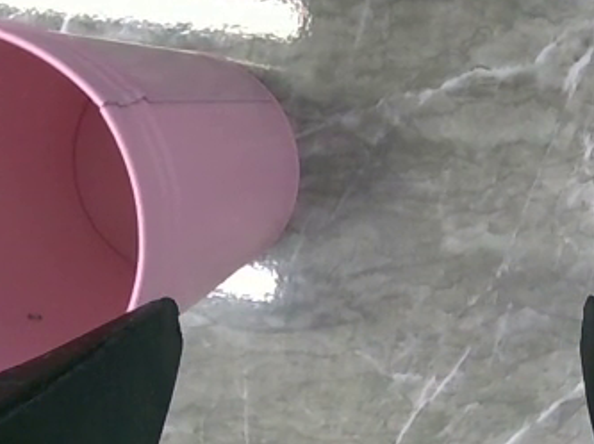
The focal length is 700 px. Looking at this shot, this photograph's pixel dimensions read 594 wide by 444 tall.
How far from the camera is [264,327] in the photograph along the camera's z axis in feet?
1.12

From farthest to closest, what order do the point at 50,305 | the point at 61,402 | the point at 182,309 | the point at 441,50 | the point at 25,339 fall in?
the point at 441,50 > the point at 50,305 > the point at 25,339 > the point at 182,309 > the point at 61,402

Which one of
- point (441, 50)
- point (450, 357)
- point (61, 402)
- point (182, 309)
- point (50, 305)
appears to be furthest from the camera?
point (450, 357)

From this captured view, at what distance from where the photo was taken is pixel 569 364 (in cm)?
31.0

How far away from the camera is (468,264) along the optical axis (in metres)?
0.31

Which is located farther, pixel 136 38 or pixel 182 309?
pixel 136 38

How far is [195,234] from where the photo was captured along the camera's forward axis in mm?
203

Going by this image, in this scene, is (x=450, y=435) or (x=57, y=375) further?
(x=450, y=435)

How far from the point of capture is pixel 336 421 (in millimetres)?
342

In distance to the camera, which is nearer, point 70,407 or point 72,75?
point 70,407

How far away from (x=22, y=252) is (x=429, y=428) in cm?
19.5

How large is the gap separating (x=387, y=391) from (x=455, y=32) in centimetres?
16.9

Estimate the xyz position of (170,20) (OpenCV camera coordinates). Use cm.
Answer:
(-5.6, -9.0, 32.6)

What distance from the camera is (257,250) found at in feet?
0.96

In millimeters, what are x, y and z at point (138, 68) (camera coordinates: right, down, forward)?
(-44, -43, 207)

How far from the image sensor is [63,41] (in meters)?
0.19

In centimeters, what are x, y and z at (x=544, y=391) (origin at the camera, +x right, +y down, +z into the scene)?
(11.6, 8.0, 31.5)

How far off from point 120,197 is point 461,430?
0.20 metres

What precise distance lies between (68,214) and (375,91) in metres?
0.15

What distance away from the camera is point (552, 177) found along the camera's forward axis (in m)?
0.30

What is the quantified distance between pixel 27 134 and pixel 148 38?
0.07 meters

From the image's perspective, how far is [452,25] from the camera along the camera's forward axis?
29.7cm

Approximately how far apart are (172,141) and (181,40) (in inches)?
5.81
